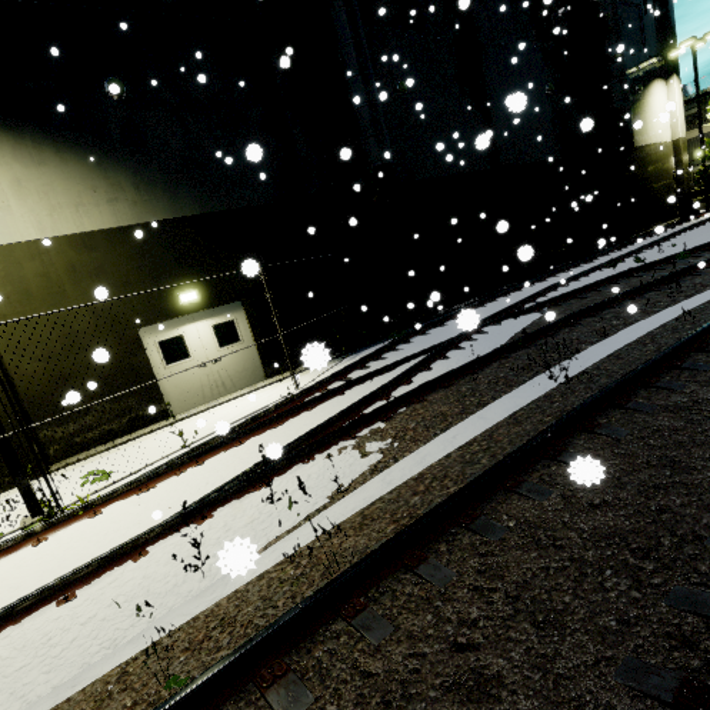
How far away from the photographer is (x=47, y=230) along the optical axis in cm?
1062

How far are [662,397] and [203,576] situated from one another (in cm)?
523

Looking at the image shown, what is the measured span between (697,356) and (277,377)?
33.6 ft

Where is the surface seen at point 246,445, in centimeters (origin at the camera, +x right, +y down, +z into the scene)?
(-183, 153, 749)

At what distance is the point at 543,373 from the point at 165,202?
10.3 m

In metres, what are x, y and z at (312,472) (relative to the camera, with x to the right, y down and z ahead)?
(-0.55, 1.50, 5.66)

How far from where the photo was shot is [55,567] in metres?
4.87

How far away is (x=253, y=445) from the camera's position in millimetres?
7375

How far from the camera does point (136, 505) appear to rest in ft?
20.2

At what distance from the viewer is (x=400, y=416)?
22.6 ft

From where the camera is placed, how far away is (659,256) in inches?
689

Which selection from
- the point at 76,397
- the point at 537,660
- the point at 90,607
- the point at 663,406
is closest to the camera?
the point at 537,660

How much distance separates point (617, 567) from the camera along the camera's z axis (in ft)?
9.53

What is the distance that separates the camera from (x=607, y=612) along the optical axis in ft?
8.49

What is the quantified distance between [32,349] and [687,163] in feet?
128

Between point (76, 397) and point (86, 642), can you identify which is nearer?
point (86, 642)

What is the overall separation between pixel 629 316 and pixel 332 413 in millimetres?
6442

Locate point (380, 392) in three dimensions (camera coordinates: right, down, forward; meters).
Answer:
(0.43, 0.68, 7.91)

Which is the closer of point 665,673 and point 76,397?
point 665,673

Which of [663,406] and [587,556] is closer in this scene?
[587,556]

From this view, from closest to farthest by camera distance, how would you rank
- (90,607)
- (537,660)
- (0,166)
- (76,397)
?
1. (537,660)
2. (90,607)
3. (76,397)
4. (0,166)

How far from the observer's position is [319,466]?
578cm

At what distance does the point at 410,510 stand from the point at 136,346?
9.77m
